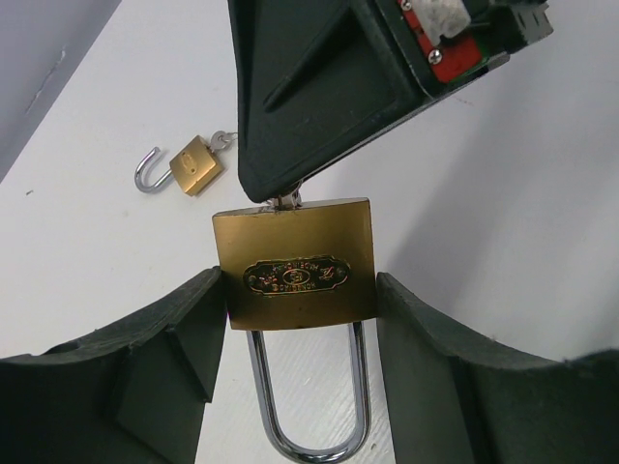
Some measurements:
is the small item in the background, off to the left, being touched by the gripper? No, it's lying on the surface.
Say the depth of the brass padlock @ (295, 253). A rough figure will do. 13cm
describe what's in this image Black gripper fingers hold a brass padlock upside down while a black tool meets its underside, with a smaller open padlock and its key lying on a white surface behind.
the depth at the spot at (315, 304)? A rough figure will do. 13cm
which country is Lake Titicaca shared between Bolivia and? Peru
